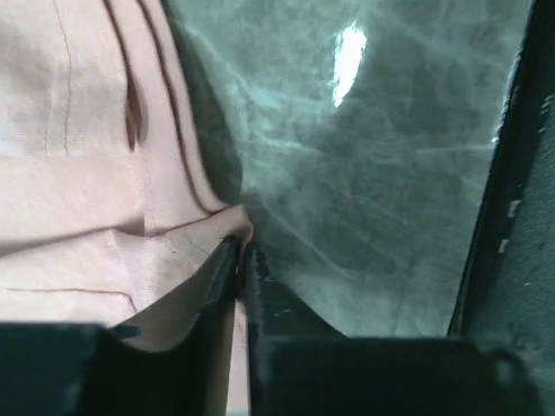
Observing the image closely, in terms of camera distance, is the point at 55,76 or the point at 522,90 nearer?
the point at 522,90

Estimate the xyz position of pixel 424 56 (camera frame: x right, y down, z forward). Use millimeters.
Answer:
(35, -36, 106)

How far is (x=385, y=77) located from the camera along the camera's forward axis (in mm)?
111

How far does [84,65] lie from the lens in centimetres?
13.3

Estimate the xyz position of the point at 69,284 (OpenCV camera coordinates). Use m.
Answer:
(-0.095, 0.035, 0.198)

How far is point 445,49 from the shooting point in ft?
0.339

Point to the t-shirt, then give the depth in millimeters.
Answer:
(12,95), 136 millimeters

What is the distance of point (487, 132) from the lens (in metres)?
0.108

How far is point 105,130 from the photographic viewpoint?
0.430ft

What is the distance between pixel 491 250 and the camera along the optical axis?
0.395ft

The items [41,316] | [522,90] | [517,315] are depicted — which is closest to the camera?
[522,90]

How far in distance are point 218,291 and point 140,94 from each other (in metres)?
0.070

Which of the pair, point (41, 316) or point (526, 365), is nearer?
point (526, 365)

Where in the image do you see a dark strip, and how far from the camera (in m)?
(504, 171), 0.110 m

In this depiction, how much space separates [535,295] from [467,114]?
53mm

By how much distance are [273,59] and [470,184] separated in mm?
62

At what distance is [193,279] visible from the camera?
0.107m

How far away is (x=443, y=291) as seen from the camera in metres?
0.132
